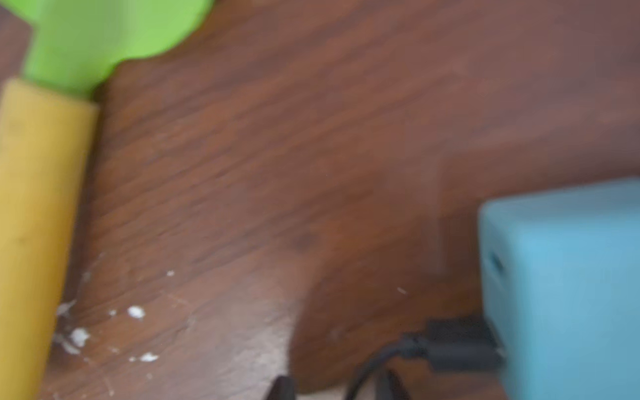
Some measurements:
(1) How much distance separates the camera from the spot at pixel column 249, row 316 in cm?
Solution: 10.2 cm
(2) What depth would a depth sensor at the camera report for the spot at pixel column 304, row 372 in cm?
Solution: 10.2 cm
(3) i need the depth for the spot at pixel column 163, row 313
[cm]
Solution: 10.6 cm
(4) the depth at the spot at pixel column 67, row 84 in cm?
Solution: 8.6 cm
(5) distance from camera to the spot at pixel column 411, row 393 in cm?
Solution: 9.7 cm
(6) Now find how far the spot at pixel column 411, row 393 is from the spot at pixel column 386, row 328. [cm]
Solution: 2.1 cm
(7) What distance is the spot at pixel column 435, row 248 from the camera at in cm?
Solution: 8.8 cm
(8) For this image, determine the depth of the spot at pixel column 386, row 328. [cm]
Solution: 9.5 cm
